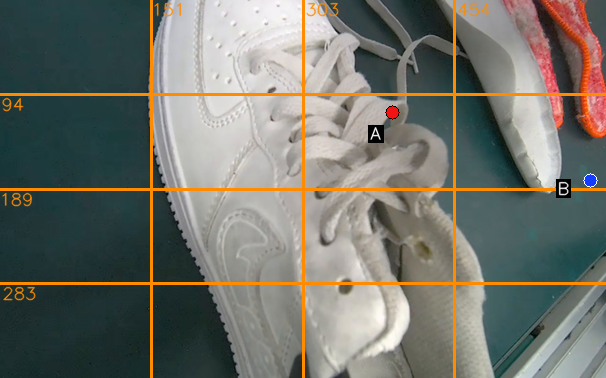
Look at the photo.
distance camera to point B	311 mm.
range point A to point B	319 mm.
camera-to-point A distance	122 mm.
